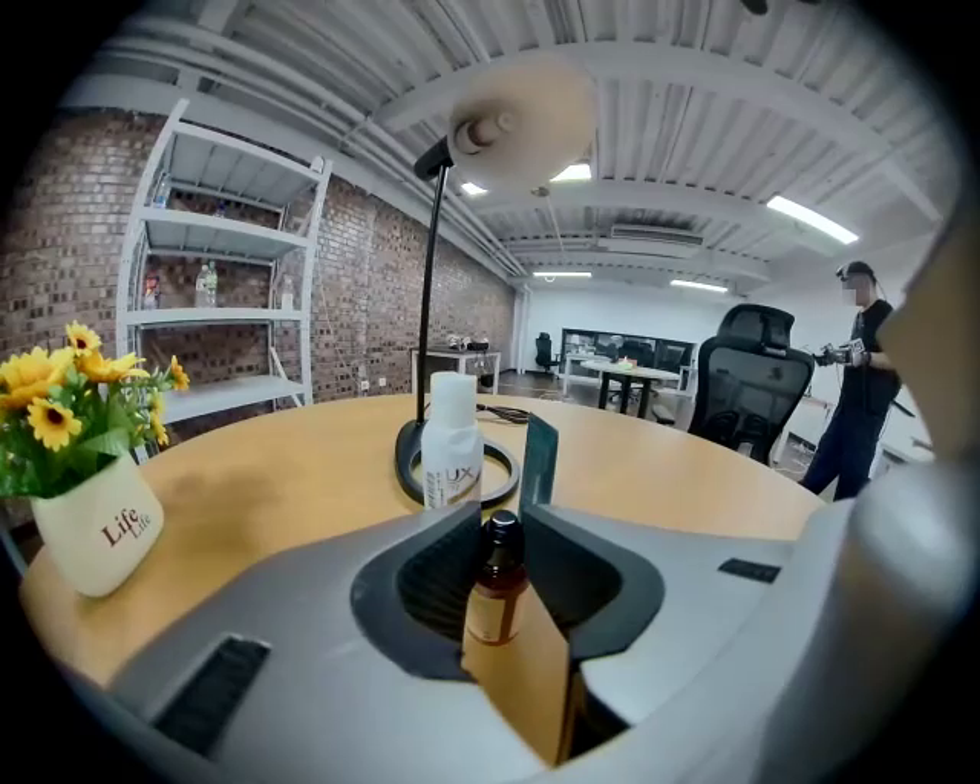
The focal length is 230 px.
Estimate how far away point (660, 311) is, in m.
4.342
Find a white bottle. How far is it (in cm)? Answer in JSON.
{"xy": [452, 446], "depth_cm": 13.0}
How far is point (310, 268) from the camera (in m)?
1.044
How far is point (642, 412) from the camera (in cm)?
205.4
